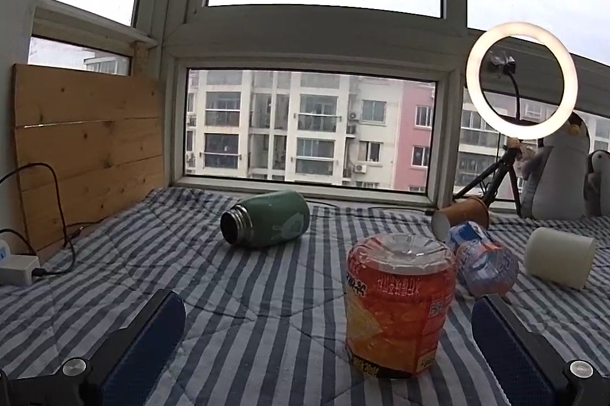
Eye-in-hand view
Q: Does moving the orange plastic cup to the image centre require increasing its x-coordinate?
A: no
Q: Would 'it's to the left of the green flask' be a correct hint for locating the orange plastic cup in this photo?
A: no
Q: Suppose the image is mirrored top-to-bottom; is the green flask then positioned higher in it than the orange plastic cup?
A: no
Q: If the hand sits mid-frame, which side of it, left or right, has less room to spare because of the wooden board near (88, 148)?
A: left
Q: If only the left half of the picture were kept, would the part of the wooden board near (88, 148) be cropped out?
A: no
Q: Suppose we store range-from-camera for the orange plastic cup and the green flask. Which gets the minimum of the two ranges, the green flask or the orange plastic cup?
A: the orange plastic cup
